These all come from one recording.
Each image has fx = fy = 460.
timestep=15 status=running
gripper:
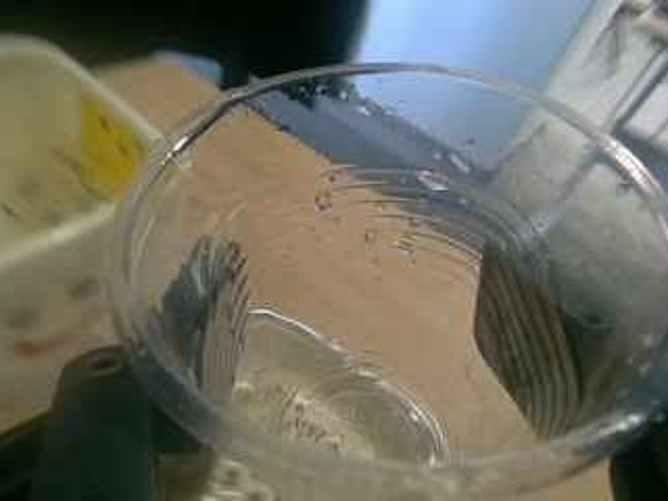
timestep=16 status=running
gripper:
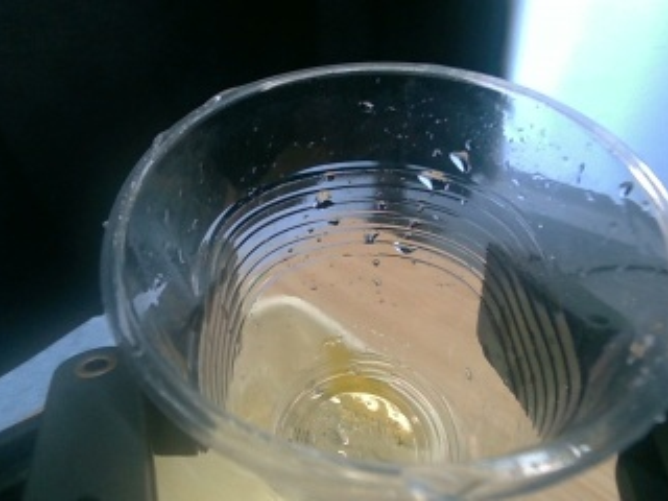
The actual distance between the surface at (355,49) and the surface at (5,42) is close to 944 millimeters.
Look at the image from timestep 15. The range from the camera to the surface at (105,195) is 286 millimeters.
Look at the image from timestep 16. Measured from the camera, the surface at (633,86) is 1493 millimeters away.
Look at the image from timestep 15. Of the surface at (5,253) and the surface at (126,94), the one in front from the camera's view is the surface at (5,253).
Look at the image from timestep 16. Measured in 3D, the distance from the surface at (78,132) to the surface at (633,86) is 1636 millimeters.
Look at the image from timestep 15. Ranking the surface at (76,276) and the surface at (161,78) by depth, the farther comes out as the surface at (161,78).
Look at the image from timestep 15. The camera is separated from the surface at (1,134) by 279 millimeters.
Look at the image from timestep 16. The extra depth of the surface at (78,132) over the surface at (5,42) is 143 millimeters.
